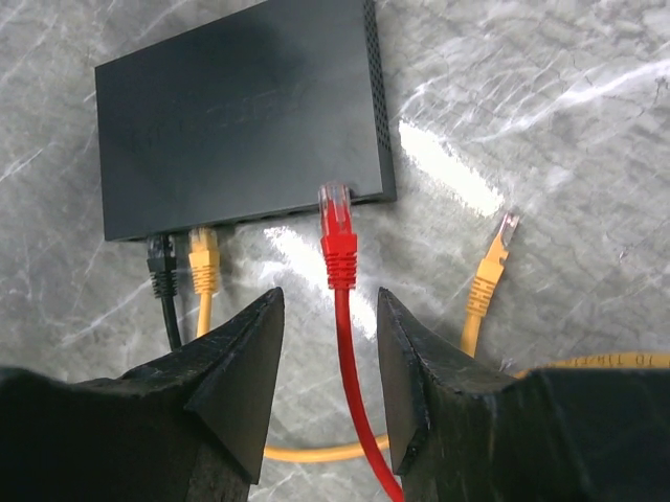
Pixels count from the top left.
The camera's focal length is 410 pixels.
Camera-to-black plug near (159,256) range? Round it.
22 centimetres
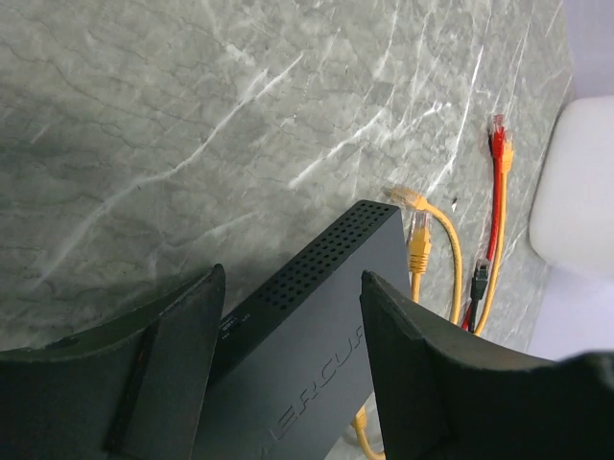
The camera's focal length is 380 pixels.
Camera-to-switch near (317,326) range? Round it.
17 centimetres
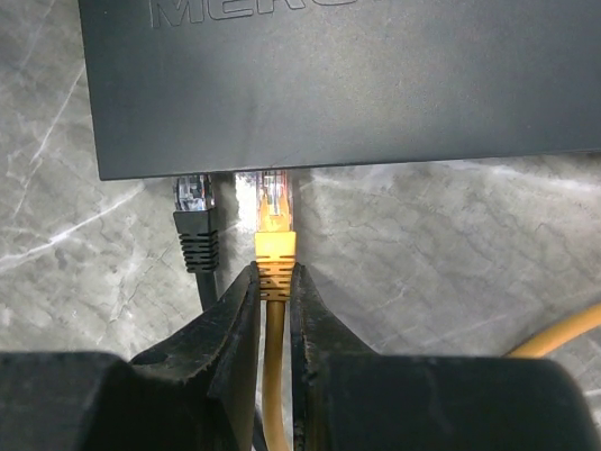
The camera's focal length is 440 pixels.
Camera-to-black plug near (193,197) range? Round it.
15 centimetres
